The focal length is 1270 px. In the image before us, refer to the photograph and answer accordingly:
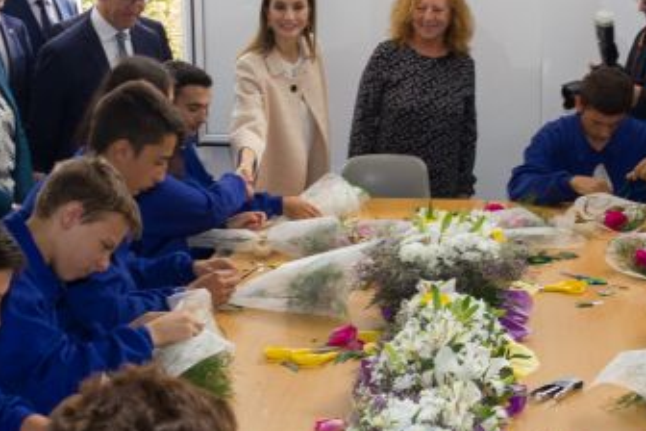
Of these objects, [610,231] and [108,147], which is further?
[610,231]

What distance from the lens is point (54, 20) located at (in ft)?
19.6

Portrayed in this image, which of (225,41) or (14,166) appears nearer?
(14,166)

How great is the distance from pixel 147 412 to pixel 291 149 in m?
3.98

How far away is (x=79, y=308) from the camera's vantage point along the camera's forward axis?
3.18m

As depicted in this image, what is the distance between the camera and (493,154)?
278 inches

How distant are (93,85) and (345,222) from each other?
4.29ft

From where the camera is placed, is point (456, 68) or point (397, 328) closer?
point (397, 328)

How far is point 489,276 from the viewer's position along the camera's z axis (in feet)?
10.7

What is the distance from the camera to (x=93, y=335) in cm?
317

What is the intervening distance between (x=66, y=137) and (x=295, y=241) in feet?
4.91

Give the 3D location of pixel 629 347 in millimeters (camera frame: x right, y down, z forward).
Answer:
(763, 328, 3110)

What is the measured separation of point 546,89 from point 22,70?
308cm

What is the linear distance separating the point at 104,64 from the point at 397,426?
333 centimetres

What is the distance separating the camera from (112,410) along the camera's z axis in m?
1.38

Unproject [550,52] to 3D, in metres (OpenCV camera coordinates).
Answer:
(1.29, -0.92, 7.13)

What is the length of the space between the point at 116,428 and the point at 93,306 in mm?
1857

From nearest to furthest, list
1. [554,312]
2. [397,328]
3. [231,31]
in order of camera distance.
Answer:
[397,328]
[554,312]
[231,31]

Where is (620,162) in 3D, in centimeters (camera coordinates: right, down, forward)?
(117, -21, 494)

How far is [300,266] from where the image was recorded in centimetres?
348

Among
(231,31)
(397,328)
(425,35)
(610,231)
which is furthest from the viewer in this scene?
(231,31)

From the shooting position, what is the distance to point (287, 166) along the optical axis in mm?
5359

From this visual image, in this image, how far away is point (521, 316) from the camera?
11.0 feet
